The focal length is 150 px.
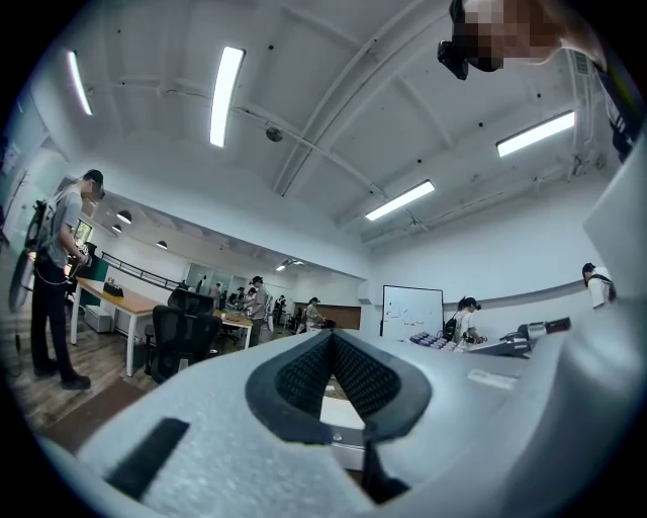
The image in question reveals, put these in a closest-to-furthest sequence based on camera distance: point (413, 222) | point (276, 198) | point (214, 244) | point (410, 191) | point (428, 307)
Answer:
point (410, 191) → point (428, 307) → point (413, 222) → point (276, 198) → point (214, 244)

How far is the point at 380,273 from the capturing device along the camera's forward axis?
3773 mm

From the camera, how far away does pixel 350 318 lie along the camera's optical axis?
14.095 ft

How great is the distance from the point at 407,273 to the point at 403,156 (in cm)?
234.7

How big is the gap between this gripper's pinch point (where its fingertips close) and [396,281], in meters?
3.627

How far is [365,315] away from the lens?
12.313ft

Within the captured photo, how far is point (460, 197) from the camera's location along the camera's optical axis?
2.239m

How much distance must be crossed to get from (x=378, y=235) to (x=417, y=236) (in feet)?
3.020

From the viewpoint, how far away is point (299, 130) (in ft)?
6.149

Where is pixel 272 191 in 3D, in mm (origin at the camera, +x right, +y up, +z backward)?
(-1158, 1382, -2981)

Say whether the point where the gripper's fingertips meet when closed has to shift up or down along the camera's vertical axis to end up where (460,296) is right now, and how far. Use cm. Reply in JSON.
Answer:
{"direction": "down", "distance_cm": 65.3}

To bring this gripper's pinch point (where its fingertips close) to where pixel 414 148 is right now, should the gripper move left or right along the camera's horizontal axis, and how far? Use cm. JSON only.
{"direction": "right", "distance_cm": 128.1}

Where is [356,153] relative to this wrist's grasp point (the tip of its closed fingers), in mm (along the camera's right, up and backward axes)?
(449, 1676, -1984)

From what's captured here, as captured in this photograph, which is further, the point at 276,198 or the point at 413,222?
the point at 276,198

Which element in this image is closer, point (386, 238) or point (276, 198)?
point (276, 198)

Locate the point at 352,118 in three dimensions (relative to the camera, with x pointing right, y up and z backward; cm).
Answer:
(32.1, 175.9, -153.2)

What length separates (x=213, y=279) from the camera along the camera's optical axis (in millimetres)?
4453

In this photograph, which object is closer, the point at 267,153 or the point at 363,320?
the point at 267,153

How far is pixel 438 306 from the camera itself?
226.4 centimetres

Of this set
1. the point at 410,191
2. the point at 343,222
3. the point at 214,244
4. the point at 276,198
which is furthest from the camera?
the point at 214,244

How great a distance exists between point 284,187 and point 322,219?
1.149 m

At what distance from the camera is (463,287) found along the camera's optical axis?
2.119m

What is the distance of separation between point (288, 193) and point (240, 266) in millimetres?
3457

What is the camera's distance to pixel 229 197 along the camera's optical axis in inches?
97.32

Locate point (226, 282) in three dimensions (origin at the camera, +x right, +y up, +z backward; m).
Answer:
(-3.448, -0.896, -4.659)

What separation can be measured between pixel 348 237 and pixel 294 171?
6.856 ft

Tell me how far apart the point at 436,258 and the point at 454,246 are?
1.417 feet
